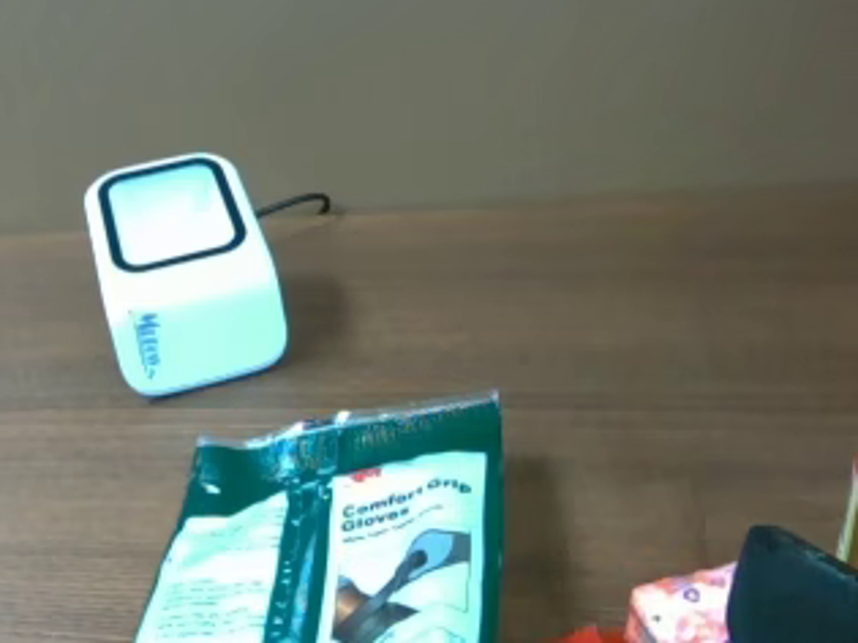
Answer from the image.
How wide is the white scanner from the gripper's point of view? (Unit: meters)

0.088

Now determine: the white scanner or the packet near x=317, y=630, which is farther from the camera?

white scanner

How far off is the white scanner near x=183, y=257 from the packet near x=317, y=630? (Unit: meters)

0.223

